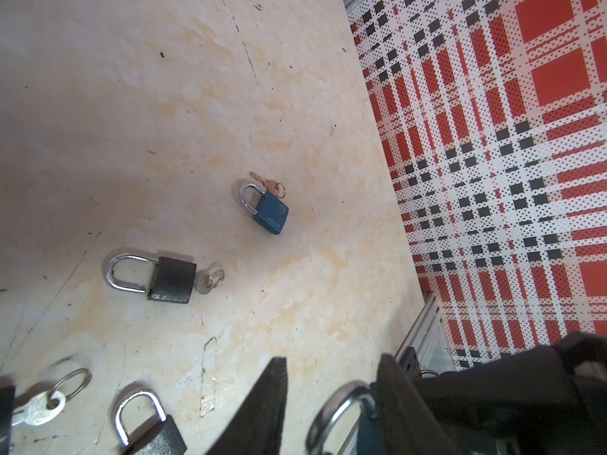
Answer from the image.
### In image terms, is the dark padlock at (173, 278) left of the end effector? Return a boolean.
True

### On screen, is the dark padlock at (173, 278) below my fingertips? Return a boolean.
False

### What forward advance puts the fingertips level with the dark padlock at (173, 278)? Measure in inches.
4.2 inches

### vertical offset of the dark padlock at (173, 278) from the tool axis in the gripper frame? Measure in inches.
1.6 inches down

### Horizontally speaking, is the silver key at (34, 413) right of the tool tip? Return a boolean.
False

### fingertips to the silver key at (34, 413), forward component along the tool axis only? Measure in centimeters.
2.6 centimeters

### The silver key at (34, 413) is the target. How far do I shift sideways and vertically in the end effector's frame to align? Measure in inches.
6.6 inches left, 2.6 inches down

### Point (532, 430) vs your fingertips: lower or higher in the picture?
Lower

